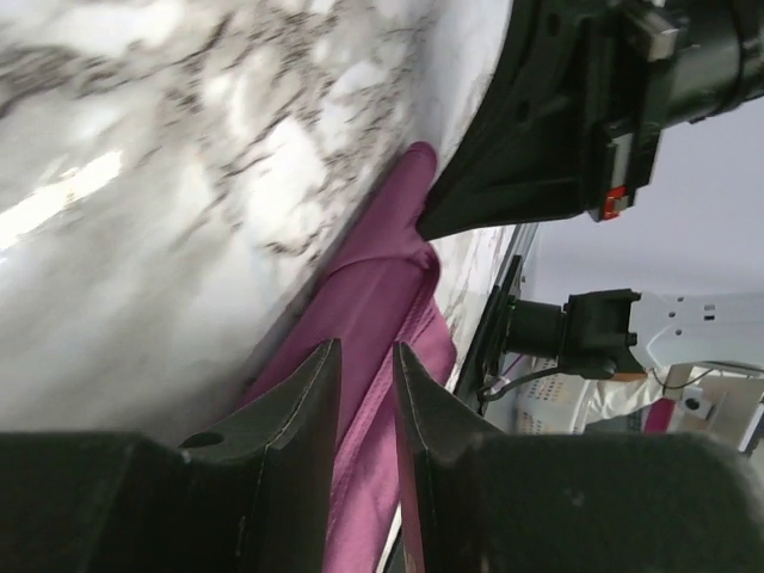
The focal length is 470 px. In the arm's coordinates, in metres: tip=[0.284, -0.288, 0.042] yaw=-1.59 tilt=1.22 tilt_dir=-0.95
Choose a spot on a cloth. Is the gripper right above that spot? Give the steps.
Cloth: at (373, 303)
Going straight down, the gripper lands at: (306, 340)
Error right in the picture ≈ 0.048 m
Error up in the picture ≈ -0.001 m
Picture right, in the arm's axes = (cos(yaw), sin(yaw)) = (cos(-1.59), sin(-1.59)) = (-0.019, -1.000)
Picture up, in the arm's axes = (-sin(yaw), cos(yaw)) = (1.000, -0.019)
Move = error right · picture right + error up · picture up = 0.048 · (-0.019, -1.000) + (-0.001) · (1.000, -0.019) = (-0.002, -0.048) m
Target = tip + move = (0.284, -0.288) + (-0.002, -0.048) = (0.282, -0.336) m
Length of the move = √((-0.002)² + (-0.048)²) = 0.048 m
Lined up (within 0.02 m)? 0.048 ≥ 0.02, so no
